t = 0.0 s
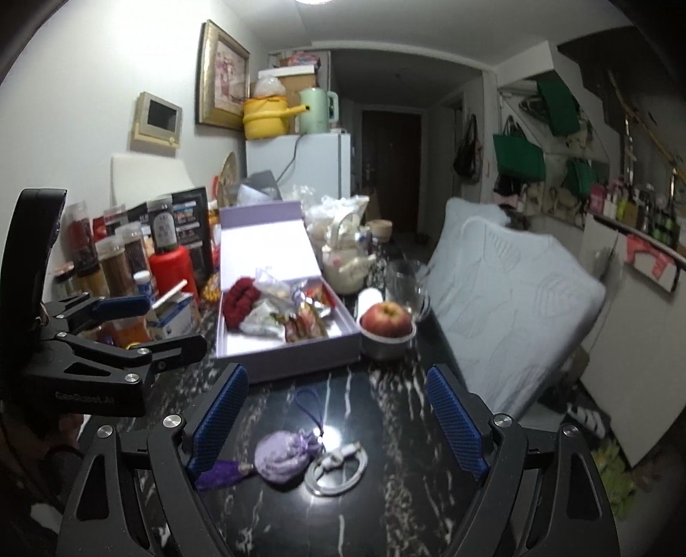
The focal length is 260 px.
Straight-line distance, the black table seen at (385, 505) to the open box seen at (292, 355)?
246 millimeters
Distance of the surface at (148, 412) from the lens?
291 millimeters
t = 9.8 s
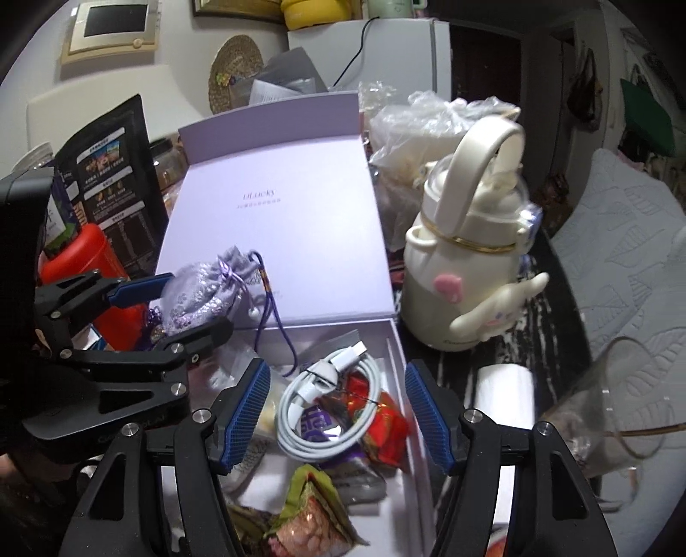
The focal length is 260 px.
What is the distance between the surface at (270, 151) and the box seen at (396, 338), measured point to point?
248 millimeters
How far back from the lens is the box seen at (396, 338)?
181 millimeters
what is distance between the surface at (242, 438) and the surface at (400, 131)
279 millimeters
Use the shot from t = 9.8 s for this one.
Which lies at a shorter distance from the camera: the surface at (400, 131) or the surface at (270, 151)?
The surface at (400, 131)
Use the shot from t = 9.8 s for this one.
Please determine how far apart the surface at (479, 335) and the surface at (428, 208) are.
97 millimeters
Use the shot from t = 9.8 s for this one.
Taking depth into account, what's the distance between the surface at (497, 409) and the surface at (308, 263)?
192 millimeters
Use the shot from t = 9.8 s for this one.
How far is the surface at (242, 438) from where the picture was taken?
75 millimeters
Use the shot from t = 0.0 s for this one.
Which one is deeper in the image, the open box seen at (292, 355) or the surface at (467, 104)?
The surface at (467, 104)
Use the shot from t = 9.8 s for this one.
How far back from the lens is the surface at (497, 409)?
161 millimeters
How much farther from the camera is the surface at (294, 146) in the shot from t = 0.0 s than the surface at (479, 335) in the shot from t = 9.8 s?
930 millimeters
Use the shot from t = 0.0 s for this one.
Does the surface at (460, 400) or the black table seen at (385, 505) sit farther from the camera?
The black table seen at (385, 505)
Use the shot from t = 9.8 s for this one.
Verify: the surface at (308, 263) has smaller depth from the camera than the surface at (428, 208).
No
